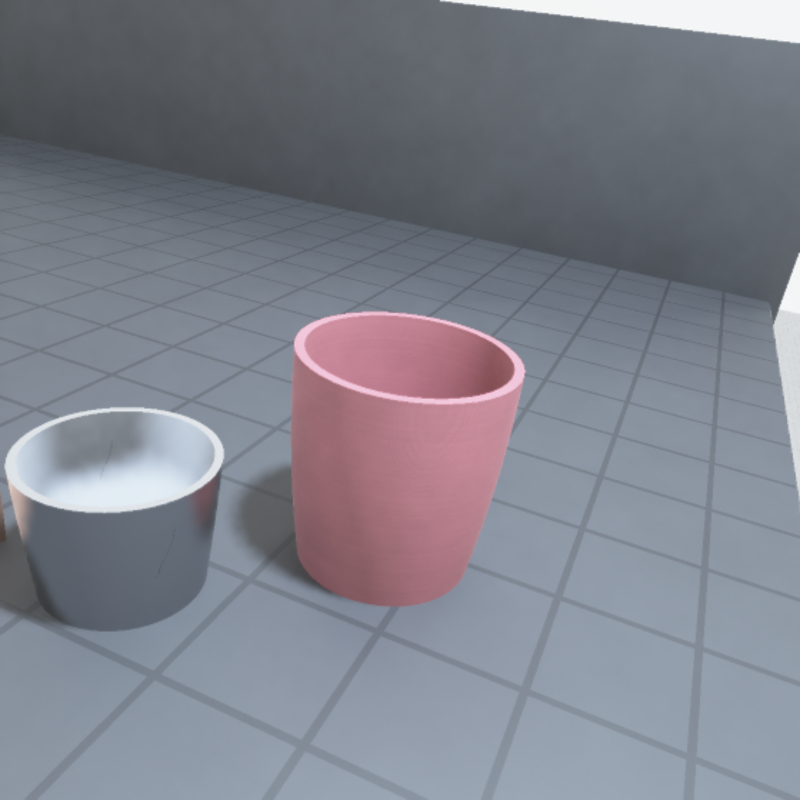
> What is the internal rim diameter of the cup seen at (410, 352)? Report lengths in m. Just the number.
0.08
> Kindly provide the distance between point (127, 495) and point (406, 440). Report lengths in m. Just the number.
0.13
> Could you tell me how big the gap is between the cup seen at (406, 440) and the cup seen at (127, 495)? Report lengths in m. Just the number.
0.03
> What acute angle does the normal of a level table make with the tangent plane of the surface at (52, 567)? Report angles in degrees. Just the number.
6
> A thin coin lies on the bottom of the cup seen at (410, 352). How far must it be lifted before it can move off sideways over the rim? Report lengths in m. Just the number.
0.09
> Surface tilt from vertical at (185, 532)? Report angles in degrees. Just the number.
5
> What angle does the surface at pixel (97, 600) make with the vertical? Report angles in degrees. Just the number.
6
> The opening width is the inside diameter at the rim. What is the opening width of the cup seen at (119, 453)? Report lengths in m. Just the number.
0.07
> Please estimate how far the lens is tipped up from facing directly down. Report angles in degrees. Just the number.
65
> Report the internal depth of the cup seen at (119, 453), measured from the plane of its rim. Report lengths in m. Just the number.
0.05
